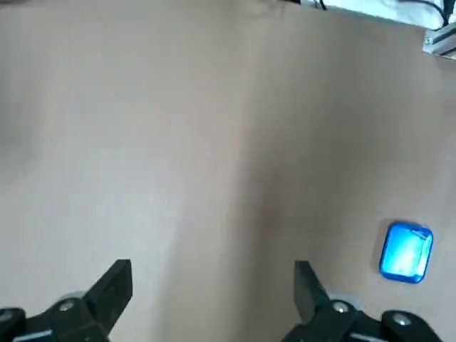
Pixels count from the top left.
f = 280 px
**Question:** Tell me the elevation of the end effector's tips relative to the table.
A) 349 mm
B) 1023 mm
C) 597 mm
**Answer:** A

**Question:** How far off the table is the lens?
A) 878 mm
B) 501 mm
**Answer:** B

